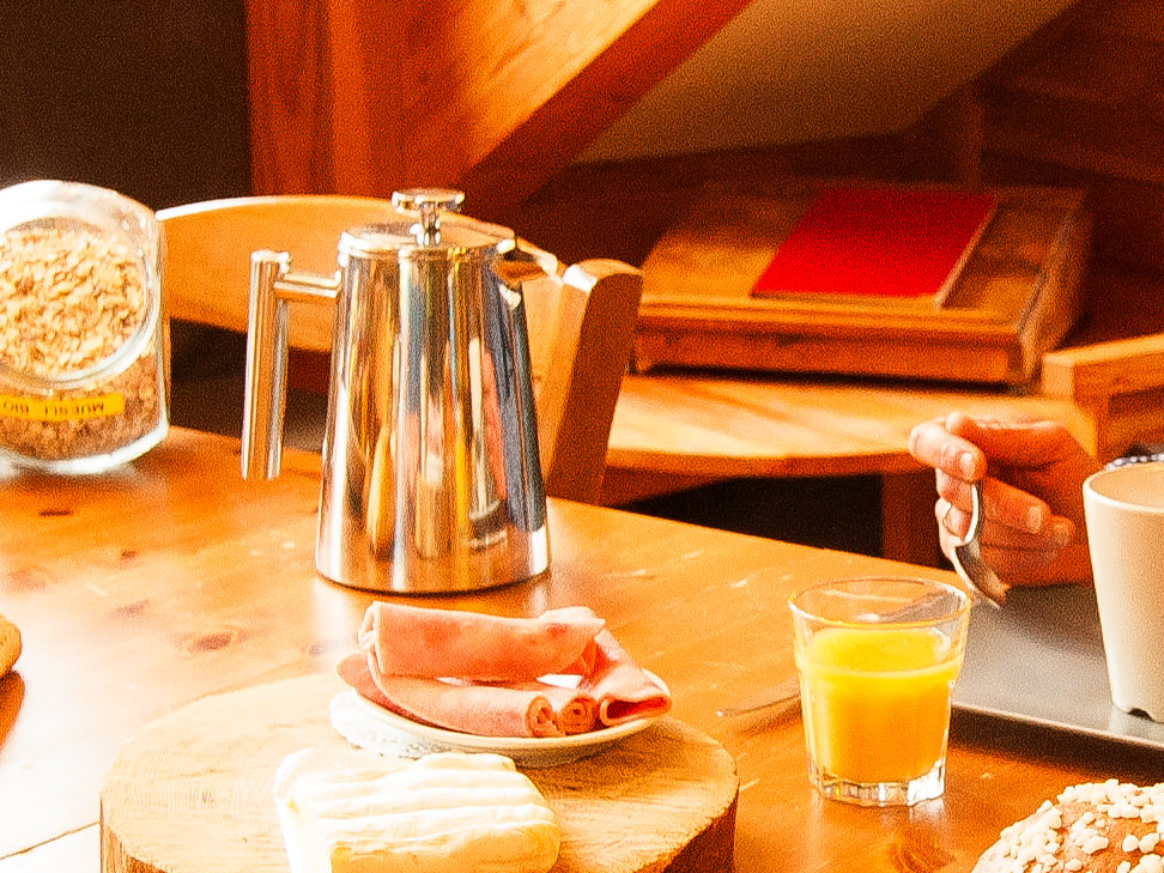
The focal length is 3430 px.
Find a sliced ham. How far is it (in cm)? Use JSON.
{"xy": [499, 671], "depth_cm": 142.9}
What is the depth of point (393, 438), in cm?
169.4
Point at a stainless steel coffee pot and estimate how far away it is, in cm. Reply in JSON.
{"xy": [412, 401], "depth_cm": 168.8}
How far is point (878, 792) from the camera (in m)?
1.424
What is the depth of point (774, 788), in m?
1.448
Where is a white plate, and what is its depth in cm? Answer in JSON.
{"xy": [487, 744], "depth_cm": 138.7}
